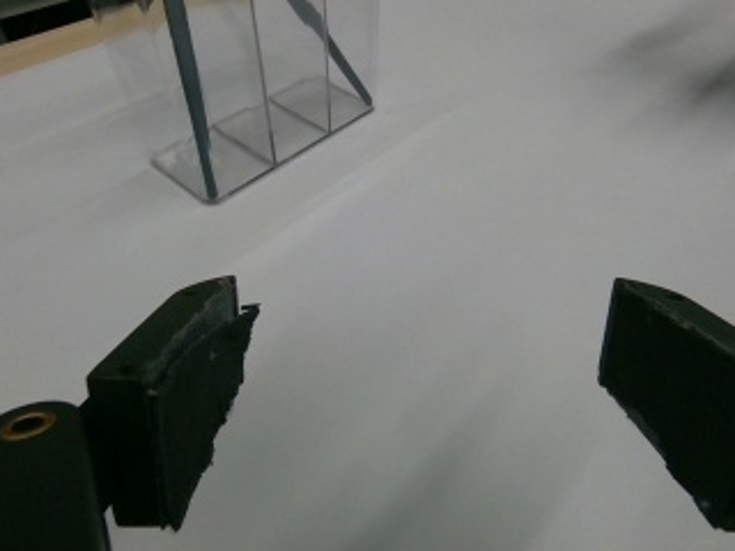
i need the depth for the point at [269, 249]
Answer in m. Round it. approx. 0.24 m
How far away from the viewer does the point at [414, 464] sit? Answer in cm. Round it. approx. 17 cm
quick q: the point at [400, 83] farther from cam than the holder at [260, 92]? yes
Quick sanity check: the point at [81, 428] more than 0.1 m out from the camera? no
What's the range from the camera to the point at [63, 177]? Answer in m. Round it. approx. 0.27 m
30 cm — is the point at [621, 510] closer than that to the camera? yes
